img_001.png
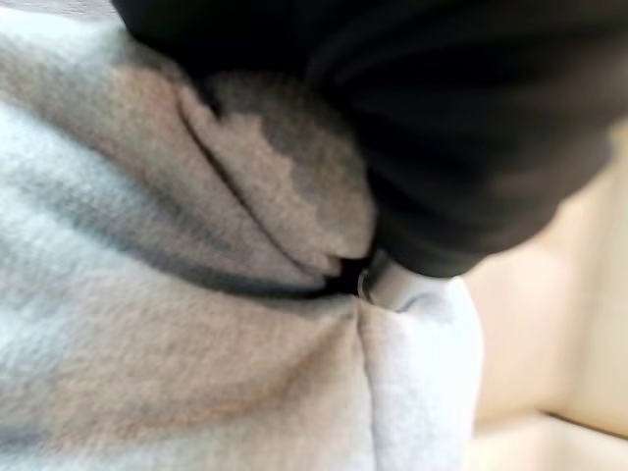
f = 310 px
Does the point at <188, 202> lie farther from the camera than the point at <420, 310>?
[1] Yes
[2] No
2
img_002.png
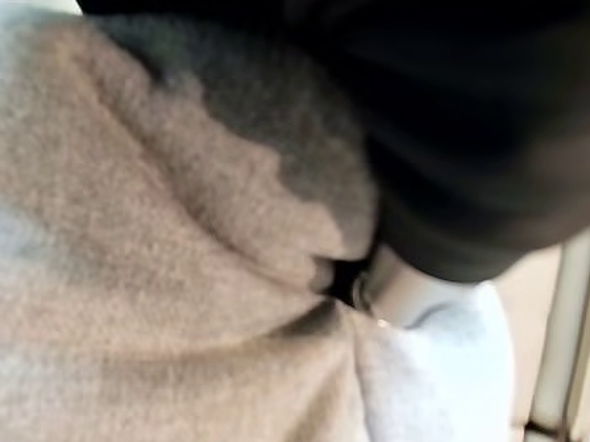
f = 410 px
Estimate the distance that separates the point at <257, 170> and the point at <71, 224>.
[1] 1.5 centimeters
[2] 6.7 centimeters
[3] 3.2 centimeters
3
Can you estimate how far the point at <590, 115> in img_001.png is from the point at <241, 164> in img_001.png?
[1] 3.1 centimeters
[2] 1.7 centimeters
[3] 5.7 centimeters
3
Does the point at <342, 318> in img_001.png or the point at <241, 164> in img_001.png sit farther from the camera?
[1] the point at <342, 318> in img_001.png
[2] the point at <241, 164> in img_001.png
1
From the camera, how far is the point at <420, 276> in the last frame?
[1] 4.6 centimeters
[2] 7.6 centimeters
2
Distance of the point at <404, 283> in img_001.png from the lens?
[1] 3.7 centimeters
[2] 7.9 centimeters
2
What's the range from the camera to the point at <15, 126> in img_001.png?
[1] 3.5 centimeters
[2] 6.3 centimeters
2
